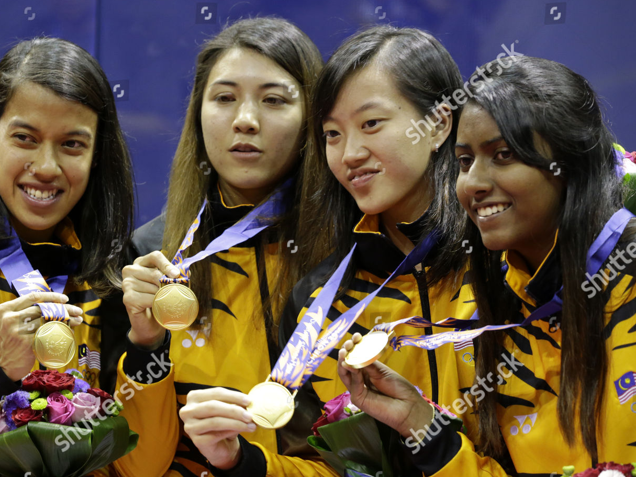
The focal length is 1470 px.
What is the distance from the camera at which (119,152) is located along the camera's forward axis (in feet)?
17.5

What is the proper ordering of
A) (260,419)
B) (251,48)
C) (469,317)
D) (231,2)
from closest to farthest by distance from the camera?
(260,419) → (469,317) → (251,48) → (231,2)

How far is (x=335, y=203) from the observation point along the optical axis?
15.4ft

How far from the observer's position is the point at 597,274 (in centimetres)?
351

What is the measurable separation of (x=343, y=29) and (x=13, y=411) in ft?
10.1

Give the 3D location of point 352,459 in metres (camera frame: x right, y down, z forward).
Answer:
(0.09, 0.57, 3.81)

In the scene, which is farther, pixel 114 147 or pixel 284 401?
pixel 114 147

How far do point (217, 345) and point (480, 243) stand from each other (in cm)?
104

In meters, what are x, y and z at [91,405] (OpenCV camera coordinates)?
(-0.63, 0.46, 4.08)

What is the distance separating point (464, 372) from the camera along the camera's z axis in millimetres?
4060

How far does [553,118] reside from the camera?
3.57 meters

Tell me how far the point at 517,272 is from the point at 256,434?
1229mm

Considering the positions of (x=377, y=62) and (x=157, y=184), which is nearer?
(x=377, y=62)

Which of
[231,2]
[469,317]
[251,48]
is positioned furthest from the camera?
[231,2]

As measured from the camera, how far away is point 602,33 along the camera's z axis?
586 centimetres

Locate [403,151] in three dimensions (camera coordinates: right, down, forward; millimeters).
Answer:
(245, -251, 4240)

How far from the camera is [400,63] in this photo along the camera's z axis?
171 inches

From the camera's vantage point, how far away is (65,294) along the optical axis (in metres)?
4.89

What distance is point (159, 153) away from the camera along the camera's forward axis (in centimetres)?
721

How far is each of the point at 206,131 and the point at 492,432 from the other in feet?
5.48

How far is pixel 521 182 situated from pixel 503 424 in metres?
0.67

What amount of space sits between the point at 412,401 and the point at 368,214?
90 cm

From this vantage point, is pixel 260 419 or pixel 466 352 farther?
pixel 466 352
